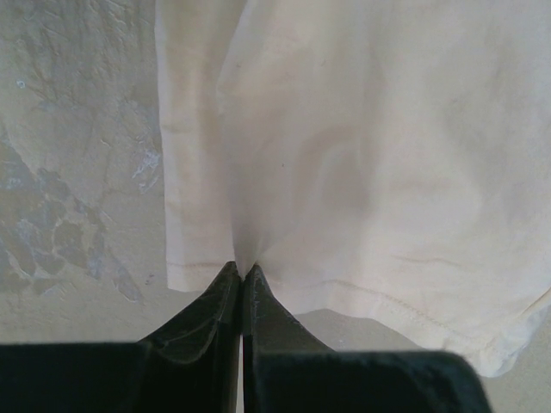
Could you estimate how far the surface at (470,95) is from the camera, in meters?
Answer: Looks like 0.156 m.
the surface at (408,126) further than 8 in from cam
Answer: no
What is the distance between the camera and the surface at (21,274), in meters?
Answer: I'd estimate 0.222 m.
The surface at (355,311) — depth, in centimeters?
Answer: Its depth is about 20.1 cm.
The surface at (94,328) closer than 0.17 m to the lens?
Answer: no
